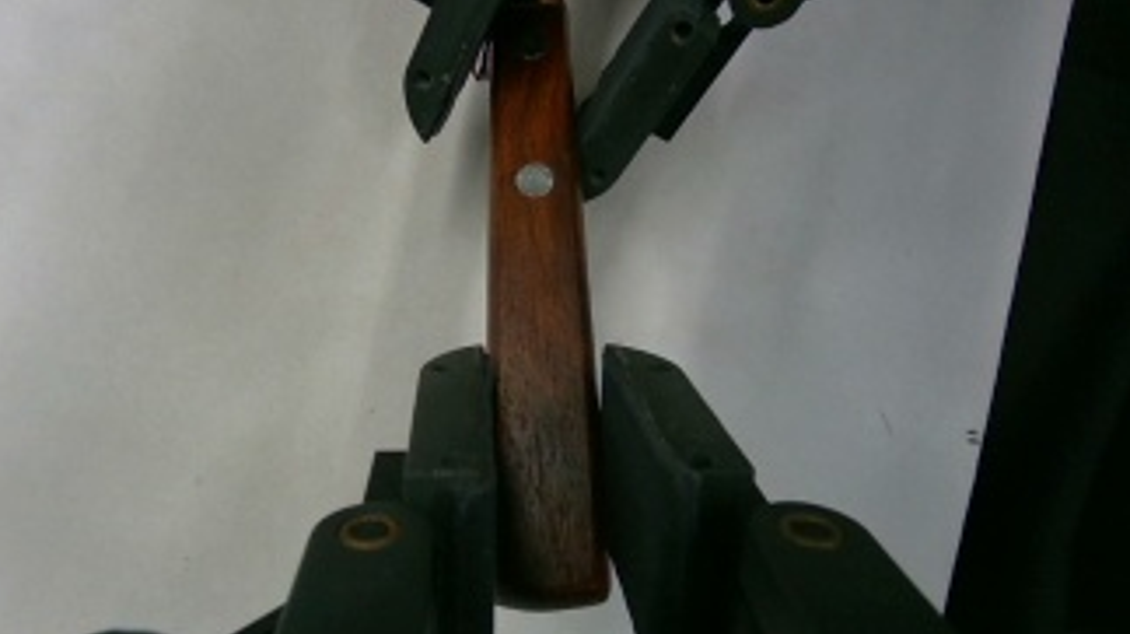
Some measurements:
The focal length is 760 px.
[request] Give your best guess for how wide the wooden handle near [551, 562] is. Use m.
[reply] ~0.012 m.
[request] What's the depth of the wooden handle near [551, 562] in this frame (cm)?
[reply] ~8.6 cm.
